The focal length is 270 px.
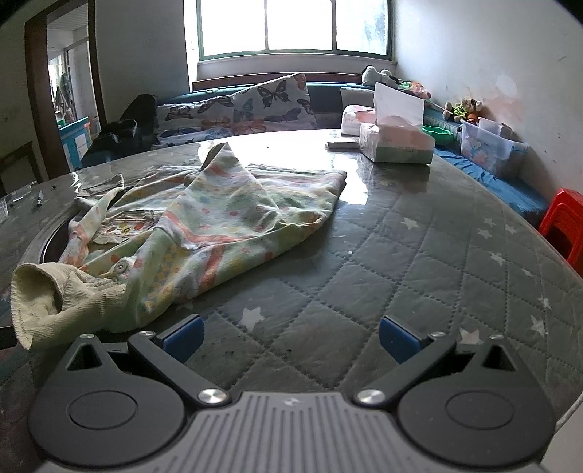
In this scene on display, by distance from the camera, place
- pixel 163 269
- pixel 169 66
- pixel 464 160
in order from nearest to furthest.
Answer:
pixel 163 269 < pixel 464 160 < pixel 169 66

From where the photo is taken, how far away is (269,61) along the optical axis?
2.184 m

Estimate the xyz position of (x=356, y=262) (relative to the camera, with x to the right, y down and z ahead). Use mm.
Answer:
(57, 9, 234)

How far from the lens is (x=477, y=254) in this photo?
237 mm

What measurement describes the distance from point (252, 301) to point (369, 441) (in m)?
0.167

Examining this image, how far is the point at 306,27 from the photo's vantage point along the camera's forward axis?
2.104 meters

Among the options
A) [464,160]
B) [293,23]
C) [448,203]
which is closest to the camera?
[448,203]

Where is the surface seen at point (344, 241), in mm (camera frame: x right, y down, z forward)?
(51, -10, 258)

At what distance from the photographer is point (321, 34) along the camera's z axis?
2.160m

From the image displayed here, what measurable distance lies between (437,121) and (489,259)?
6.674 ft

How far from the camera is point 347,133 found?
581mm

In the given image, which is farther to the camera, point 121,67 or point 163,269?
point 121,67

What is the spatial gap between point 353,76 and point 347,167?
7.431 feet

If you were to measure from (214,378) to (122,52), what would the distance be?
7.994 ft

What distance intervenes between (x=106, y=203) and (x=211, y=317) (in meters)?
0.238

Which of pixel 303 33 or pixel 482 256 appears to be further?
pixel 303 33

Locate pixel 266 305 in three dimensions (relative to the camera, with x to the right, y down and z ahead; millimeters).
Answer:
(-19, 40, 198)

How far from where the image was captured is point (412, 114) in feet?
1.414

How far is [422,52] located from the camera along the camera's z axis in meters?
1.836

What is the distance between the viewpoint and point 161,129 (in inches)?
65.19

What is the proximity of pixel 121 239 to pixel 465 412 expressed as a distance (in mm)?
335

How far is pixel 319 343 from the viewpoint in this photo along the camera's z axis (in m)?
0.171

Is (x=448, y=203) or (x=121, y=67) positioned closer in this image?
(x=448, y=203)
